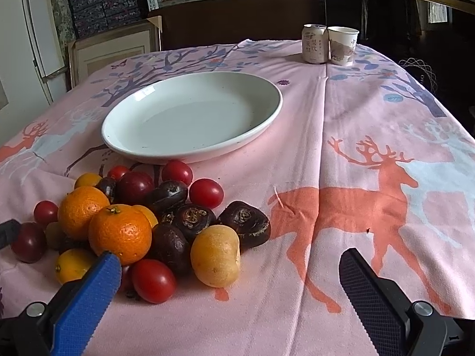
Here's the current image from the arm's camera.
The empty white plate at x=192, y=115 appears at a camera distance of 402 millimetres.
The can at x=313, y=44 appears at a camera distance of 551 millimetres.
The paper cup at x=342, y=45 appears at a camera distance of 522 millimetres.
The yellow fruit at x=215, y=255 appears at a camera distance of 169 millimetres.
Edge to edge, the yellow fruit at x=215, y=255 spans 33 millimetres.
